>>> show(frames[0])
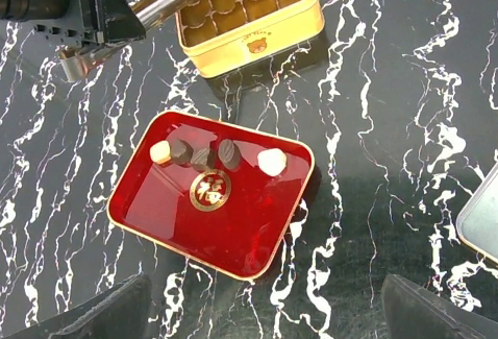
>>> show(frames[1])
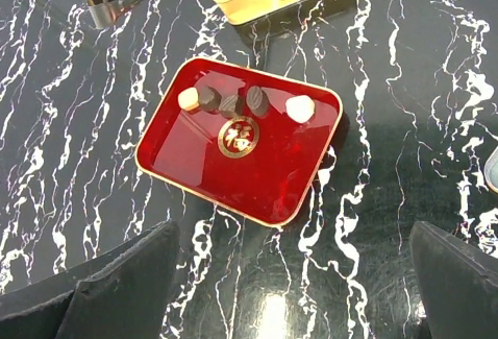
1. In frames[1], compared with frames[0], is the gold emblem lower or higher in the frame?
Higher
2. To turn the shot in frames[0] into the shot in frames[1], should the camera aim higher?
No
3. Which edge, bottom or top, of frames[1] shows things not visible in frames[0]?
Bottom
